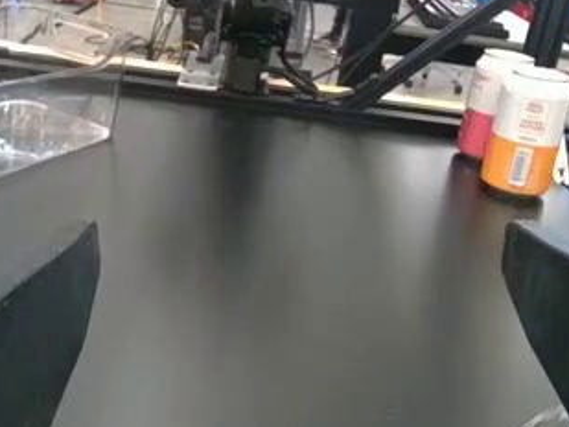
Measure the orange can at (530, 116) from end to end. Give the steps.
Physical size ≈ 13.5 cm
Endpoints: (513, 194), (541, 68)
Apparent size = sqrt((541 - 513)^2 + (194 - 68)^2) = 129 px
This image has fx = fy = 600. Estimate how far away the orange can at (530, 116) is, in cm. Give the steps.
Depth = focal length * physical size / apparent size = 600 * 13.5 / 129 = 62.8 cm
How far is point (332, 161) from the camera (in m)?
0.67
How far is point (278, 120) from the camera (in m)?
0.77
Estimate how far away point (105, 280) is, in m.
0.40
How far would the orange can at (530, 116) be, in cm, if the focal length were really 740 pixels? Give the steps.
Depth = focal length * physical size / apparent size = 740 * 13.5 / 129 = 77.4 cm
